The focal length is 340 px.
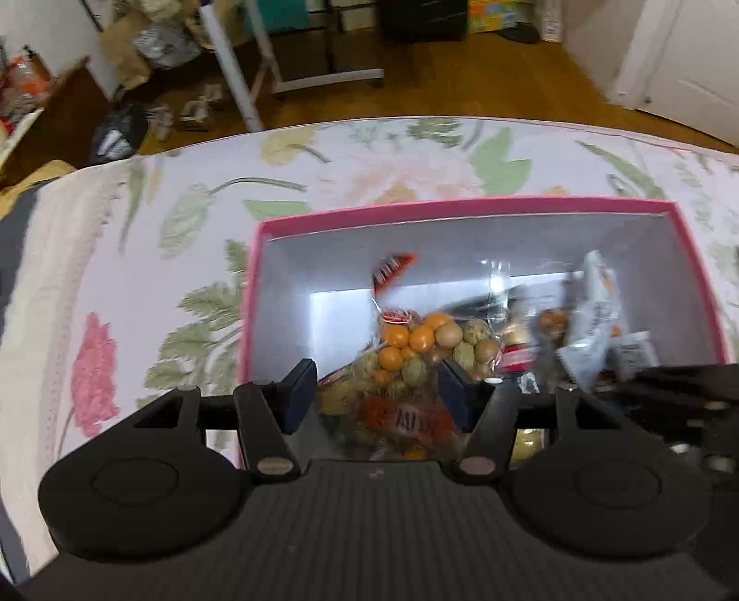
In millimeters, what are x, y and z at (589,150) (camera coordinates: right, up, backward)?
(255, 161, -327)

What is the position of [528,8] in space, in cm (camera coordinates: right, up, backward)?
(71.7, 128.6, -108.3)

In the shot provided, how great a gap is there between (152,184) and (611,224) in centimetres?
49.8

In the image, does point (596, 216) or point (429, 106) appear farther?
point (429, 106)

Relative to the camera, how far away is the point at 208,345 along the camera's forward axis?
0.906ft

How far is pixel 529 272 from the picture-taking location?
0.263 meters

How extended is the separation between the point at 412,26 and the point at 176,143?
0.996 metres

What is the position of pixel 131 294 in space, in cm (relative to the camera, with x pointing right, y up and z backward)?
(-26.4, -0.9, -31.0)

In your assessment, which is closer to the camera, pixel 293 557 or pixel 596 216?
pixel 293 557

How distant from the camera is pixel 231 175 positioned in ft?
1.153

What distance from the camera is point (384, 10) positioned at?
100.7 cm

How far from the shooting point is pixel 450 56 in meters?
1.092

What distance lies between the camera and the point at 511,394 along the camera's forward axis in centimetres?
9.2

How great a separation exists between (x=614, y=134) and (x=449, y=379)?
446 mm

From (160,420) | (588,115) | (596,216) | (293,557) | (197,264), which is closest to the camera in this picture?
(293,557)

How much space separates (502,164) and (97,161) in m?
0.931

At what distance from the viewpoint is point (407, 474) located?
0.059m

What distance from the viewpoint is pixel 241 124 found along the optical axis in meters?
1.004

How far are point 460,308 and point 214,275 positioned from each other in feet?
0.733

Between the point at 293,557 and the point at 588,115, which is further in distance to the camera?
the point at 588,115

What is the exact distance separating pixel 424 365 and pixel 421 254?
0.073m

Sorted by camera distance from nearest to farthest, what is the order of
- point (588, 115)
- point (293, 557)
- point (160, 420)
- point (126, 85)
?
point (293, 557), point (160, 420), point (588, 115), point (126, 85)

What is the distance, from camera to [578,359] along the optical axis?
0.632 feet
